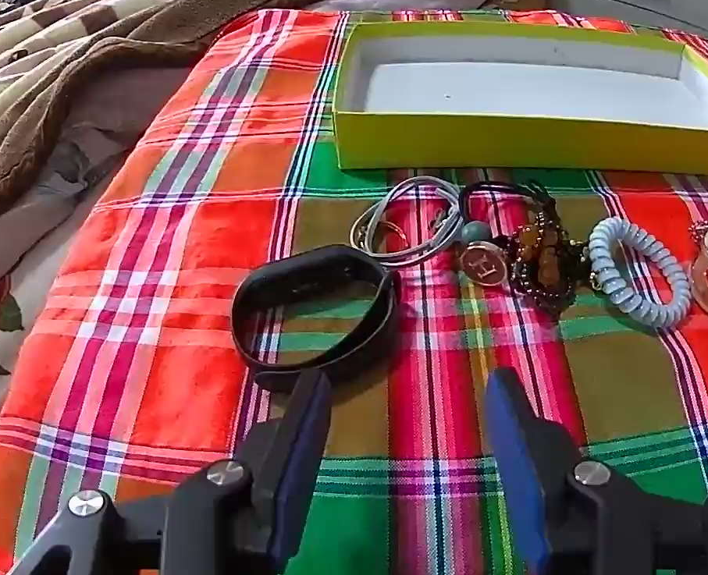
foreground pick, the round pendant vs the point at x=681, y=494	The point at x=681, y=494
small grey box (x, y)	Not in view
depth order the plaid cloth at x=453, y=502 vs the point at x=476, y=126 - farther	The point at x=476, y=126
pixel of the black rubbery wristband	x=316, y=314
